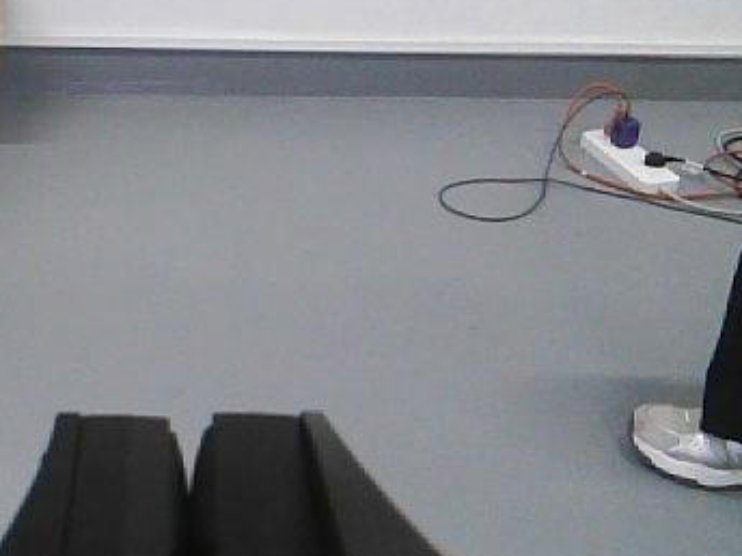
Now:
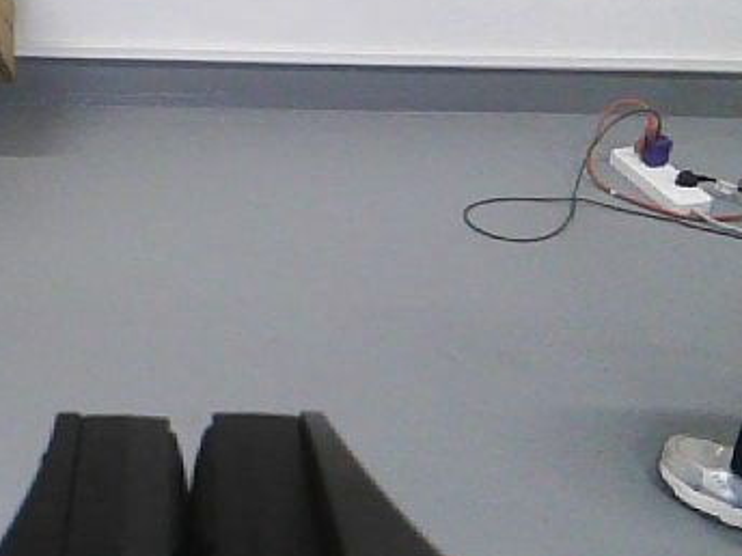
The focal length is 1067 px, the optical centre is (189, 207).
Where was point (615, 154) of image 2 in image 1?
[586, 136]
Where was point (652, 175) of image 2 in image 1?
[621, 156]
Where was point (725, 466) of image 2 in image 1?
[696, 428]
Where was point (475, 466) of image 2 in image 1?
[450, 433]
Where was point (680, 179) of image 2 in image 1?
[648, 160]
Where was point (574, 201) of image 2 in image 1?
[546, 182]
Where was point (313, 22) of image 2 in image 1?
[292, 10]
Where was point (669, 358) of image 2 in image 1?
[638, 330]
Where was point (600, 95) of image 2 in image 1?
[572, 80]
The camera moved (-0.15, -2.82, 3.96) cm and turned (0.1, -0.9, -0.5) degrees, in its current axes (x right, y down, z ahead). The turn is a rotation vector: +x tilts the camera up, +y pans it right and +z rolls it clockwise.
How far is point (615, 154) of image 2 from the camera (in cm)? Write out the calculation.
Same point in image 1: (586, 136)
Lens distortion: small
With the camera's turn undone = (586, 136) rotated by (-0.1, 0.9, 0.5) degrees = (606, 141)
Shift in y = 141 - 154 = -13 px
Pixels from centre = 141 - 207 = -66 px
Depth = (focal length × move down - pixels from centre × move ahead) / shift = (1067 × (-2.82) - (-66) × 3.96) / (-13) = (-3008.94 - (-261.36)) / (-13) = -2747.58 / (-13) = 211.4 cm
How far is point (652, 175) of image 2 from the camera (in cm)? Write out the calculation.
Same point in image 1: (621, 156)
Lens distortion: small
With the camera's turn undone = (621, 156) rotated by (-0.1, 0.9, 0.5) degrees = (641, 161)
Shift in y = 161 - 175 = -14 px
Pixels from centre = 161 - 207 = -46 px
Depth = (focal length × move down - pixels from centre × move ahead) / shift = (1067 × (-2.82) - (-46) × 3.96) / (-14) = (-3008.94 - (-182.16)) / (-14) = -2826.78 / (-14) = 201.9 cm
